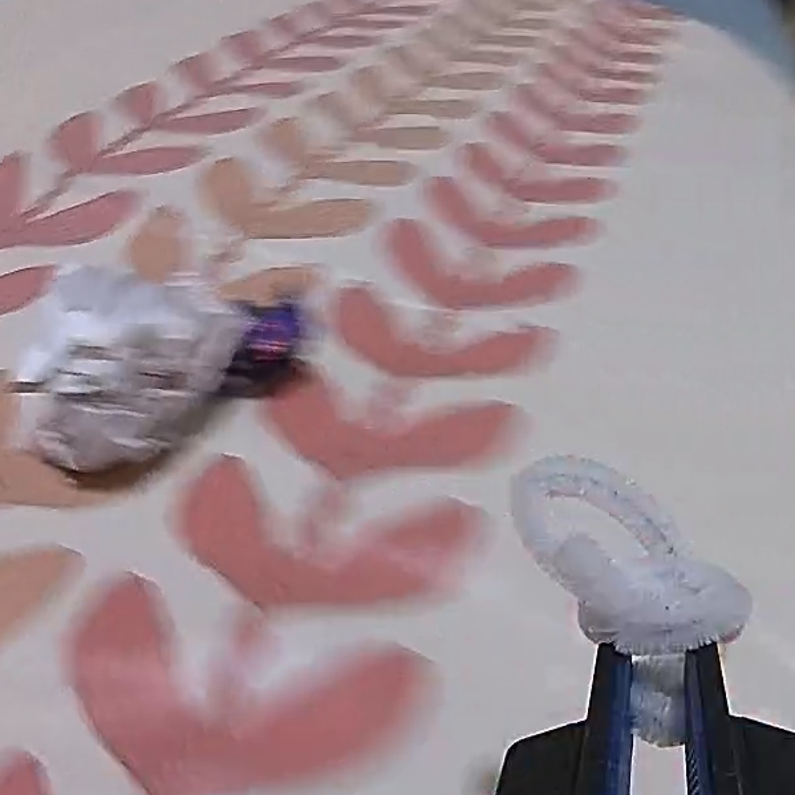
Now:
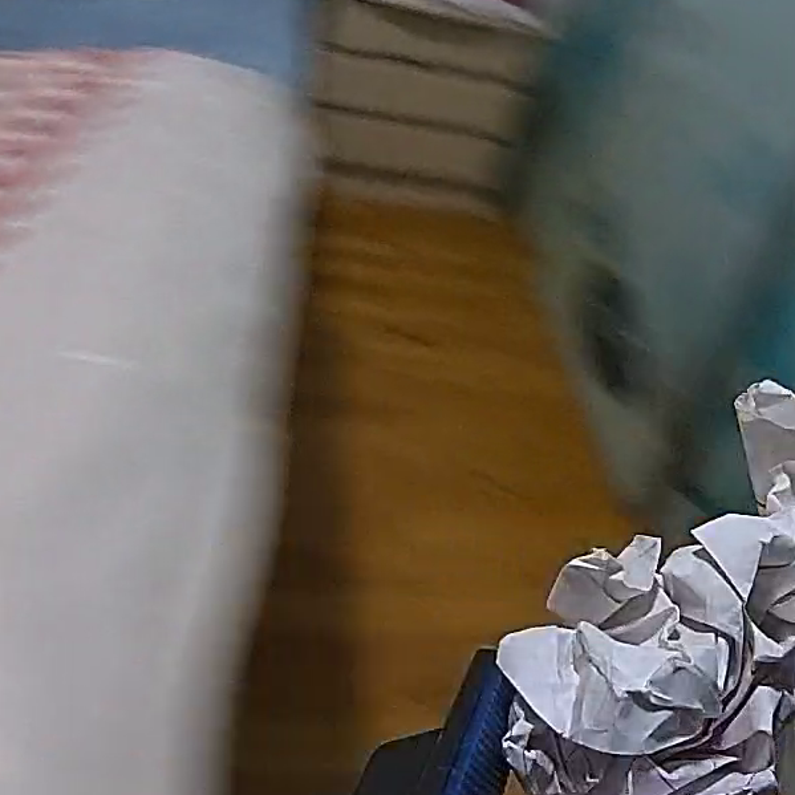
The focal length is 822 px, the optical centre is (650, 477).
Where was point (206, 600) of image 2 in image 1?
out of view
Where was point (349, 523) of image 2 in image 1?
hidden
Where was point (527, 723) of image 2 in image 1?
moved
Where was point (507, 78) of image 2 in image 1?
out of view
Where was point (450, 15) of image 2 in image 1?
out of view
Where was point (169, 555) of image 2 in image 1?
out of view
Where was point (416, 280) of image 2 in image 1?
out of view
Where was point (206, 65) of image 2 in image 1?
[736, 48]
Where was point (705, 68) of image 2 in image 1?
out of view
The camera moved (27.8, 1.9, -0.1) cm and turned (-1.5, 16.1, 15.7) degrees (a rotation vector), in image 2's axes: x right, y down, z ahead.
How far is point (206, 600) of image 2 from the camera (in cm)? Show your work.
In image 1: out of view, so can't triangulate
Depth ≈ 33.9 cm
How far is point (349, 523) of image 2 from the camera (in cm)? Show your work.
In image 1: hidden, so can't triangulate
Depth ≈ 103.8 cm
